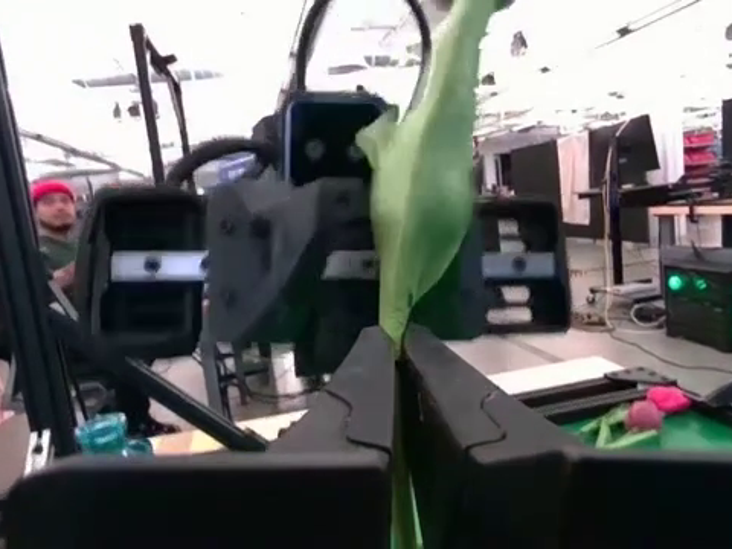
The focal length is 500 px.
> How far off is the point at (83, 32) from whoever took this picture? [m]
Depth: 3.63 m.
> How much distance separates the camera from the point at (687, 438)? [m]
The point at (687, 438) sits about 0.55 m away.
> what's the real distance the point at (683, 432) to the point at (639, 61)
[m]
I'd say 4.51 m.
> What's the camera depth reading for the point at (683, 432)? [m]
Maybe 0.56 m.
> how much further back is the point at (633, 139) compared to the point at (163, 304)
[m]
Looks like 3.46 m.
> Estimate how far the point at (633, 139) lies from the point at (163, 304) in the physical scene. [m]
Looks like 4.11 m.
> I'd like the distance from the camera to the point at (616, 211). [m]
Roughly 3.85 m.
> Work out how far the point at (639, 61) is from the camera's viewpoint. [m]
Approximately 4.18 m.
